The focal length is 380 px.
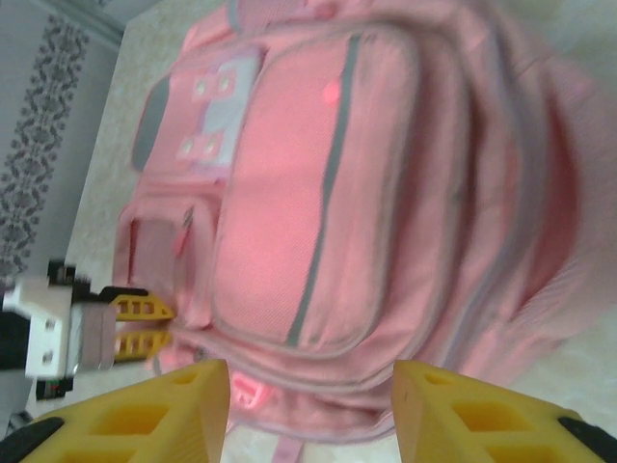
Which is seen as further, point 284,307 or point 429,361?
point 284,307

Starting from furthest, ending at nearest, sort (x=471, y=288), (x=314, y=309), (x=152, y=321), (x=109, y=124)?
1. (x=109, y=124)
2. (x=152, y=321)
3. (x=314, y=309)
4. (x=471, y=288)

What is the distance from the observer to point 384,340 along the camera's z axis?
0.666 ft

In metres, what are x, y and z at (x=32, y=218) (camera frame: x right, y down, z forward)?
(-0.487, -0.030, 0.661)

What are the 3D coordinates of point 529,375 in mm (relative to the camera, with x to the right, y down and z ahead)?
(122, 78, 208)

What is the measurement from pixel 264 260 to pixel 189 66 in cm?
24.7

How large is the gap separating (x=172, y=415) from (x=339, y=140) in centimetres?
21.1

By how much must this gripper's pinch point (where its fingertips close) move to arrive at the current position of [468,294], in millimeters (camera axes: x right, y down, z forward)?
(79, -6, 96)

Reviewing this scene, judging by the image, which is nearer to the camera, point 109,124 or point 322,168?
point 322,168

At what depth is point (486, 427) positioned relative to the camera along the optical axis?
7.3 centimetres

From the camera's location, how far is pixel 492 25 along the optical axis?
20.4 centimetres

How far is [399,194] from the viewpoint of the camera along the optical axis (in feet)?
0.698

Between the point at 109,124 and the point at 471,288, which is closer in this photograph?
the point at 471,288

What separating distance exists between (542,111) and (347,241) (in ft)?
0.395

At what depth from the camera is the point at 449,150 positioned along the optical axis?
203 mm

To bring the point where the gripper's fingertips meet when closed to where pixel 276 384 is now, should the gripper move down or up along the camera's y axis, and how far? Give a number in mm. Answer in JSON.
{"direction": "down", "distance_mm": 64}

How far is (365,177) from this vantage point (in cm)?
23.1

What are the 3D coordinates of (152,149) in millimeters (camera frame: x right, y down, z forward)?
(-160, -88, 388)

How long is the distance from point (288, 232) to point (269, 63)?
14.9cm

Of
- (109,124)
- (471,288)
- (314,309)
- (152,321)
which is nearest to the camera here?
(471,288)

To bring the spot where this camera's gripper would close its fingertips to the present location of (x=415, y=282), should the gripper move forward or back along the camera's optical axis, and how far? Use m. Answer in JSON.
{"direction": "forward", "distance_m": 0.106}

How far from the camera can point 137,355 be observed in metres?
0.276

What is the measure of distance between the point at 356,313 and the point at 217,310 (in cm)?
11.8

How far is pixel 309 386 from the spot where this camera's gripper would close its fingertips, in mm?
151

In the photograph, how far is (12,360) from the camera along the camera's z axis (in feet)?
0.860

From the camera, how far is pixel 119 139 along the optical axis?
0.619 meters

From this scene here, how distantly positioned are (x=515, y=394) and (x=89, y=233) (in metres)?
0.672
